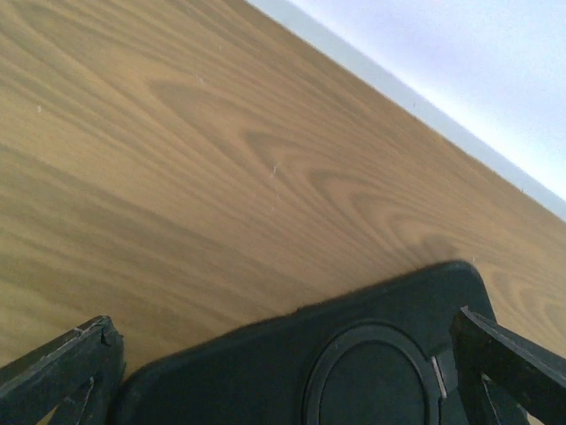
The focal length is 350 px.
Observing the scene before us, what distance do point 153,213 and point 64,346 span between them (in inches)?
1.84

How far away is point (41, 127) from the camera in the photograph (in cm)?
10.4

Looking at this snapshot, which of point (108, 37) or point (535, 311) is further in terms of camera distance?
point (535, 311)

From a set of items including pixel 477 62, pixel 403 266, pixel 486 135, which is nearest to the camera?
pixel 403 266

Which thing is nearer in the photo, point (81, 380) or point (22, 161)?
point (81, 380)

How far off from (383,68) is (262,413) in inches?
6.54

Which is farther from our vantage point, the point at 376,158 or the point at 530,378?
the point at 376,158

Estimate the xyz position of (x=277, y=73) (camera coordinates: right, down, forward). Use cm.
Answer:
(-0.2, -5.9, 14.8)

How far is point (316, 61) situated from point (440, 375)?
14.0 cm

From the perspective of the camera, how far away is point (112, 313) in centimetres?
10.0

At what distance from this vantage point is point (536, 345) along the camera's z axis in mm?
74

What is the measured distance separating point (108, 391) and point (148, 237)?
0.143 ft

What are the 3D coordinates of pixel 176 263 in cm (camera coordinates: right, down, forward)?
(-3.4, 1.6, 11.1)

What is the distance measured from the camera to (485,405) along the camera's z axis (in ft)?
0.261

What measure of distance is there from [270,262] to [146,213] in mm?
45

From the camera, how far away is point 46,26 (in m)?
0.113

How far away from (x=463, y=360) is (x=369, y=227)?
6.8cm

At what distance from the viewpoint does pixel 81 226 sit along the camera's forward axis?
10.2 cm

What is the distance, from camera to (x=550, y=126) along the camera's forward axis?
0.190m

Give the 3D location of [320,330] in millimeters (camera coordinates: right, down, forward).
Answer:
(12, 38, 112)

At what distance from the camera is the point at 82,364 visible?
0.254 ft

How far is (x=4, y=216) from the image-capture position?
9.5cm

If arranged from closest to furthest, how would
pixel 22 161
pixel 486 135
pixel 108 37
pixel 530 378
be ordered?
pixel 530 378 → pixel 22 161 → pixel 108 37 → pixel 486 135
